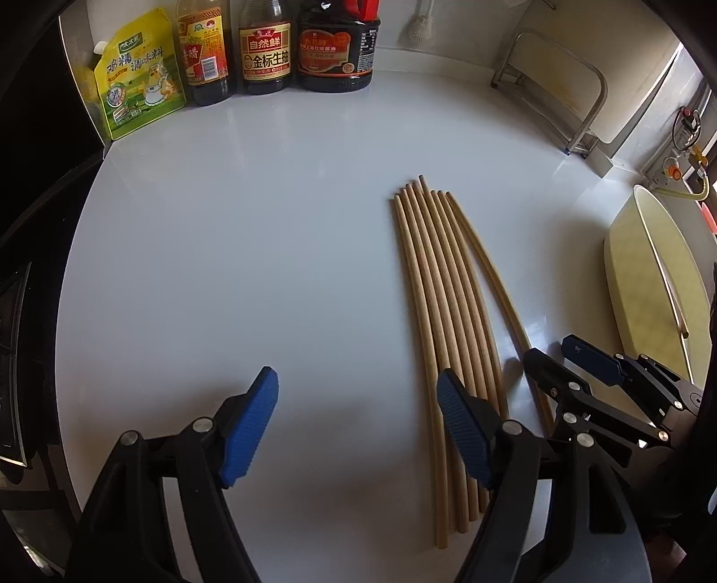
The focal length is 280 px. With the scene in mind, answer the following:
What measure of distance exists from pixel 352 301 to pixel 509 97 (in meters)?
0.522

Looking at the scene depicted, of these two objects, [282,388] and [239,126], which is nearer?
[282,388]

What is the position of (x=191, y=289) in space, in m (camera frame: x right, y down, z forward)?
(-0.106, -0.007, 0.152)

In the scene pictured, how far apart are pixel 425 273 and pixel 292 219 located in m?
0.097

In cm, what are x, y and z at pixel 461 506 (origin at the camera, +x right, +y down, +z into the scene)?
(5.8, 11.6, 11.6)

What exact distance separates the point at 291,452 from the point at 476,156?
0.301m

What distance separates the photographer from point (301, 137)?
220mm

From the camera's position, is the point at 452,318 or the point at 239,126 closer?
the point at 452,318

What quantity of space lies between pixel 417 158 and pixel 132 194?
271 millimetres

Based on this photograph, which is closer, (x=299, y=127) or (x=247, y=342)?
(x=247, y=342)

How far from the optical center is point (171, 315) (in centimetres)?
14.4

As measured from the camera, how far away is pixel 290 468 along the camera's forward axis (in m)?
0.120

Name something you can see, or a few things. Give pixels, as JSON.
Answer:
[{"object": "yellow pouch", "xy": [135, 76]}]

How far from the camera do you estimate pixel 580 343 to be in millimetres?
144

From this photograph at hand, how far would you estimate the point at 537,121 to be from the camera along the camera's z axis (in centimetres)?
32.8

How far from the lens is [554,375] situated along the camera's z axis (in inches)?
4.84

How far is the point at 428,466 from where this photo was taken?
0.127 meters

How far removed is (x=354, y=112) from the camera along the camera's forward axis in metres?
0.248
